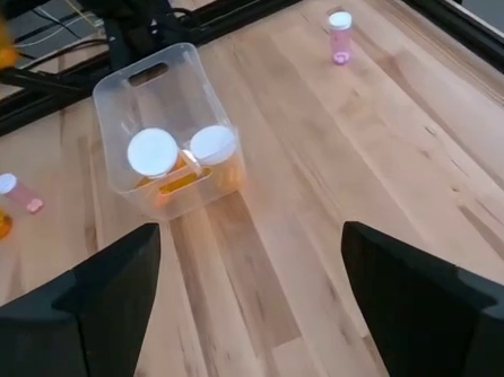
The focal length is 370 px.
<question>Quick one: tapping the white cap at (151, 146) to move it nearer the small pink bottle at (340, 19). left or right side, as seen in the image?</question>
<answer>left</answer>
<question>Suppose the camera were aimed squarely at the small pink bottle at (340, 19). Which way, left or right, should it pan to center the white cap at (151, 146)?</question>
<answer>left</answer>
